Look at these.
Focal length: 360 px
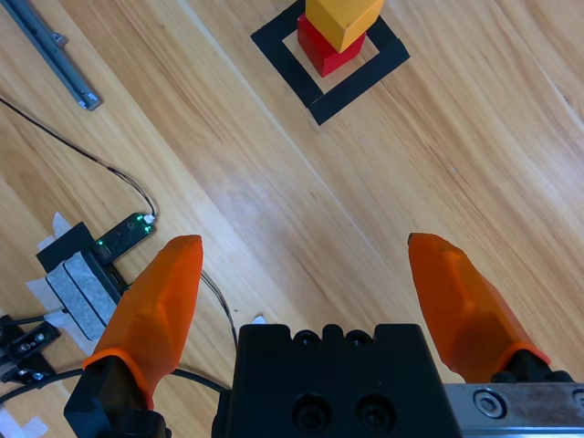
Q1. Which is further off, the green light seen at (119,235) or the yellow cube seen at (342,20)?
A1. The green light

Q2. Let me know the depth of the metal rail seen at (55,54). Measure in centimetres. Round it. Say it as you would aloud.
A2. Thirty-one centimetres

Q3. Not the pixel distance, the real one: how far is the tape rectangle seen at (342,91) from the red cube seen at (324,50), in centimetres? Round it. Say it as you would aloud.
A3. Five centimetres

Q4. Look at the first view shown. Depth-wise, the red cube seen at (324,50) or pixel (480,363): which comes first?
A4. Pixel (480,363)

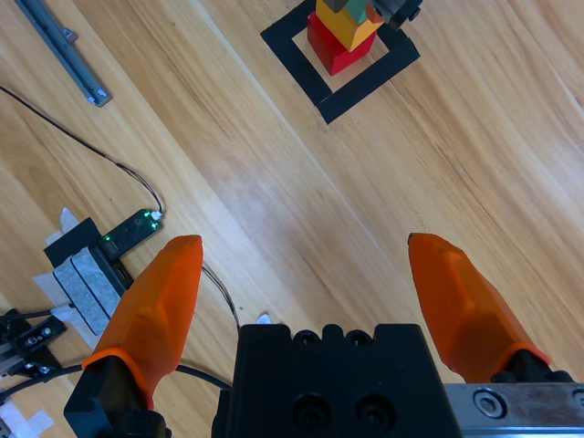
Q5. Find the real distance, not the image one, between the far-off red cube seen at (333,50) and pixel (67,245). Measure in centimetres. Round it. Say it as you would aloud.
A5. Twenty-nine centimetres

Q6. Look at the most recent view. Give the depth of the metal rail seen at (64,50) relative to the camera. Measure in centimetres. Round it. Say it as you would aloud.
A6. Thirty-one centimetres

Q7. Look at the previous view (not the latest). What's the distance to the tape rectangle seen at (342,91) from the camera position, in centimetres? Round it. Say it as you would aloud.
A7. Thirty-two centimetres

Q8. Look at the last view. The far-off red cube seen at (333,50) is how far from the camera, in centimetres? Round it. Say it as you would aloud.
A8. Twenty-eight centimetres

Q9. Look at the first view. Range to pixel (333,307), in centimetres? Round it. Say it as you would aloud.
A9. Thirty-three centimetres

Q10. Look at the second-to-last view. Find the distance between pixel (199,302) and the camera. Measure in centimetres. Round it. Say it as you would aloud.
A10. Thirty-three centimetres

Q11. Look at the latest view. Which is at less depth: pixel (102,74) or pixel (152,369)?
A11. Pixel (152,369)

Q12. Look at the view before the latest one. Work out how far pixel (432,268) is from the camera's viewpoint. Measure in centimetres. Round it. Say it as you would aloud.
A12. Twelve centimetres

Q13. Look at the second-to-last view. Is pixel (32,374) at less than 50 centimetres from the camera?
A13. Yes

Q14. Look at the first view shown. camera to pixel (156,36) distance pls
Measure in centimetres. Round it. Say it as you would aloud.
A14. Thirty-two centimetres

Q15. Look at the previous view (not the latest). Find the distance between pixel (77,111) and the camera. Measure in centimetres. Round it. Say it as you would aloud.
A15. Thirty-three centimetres

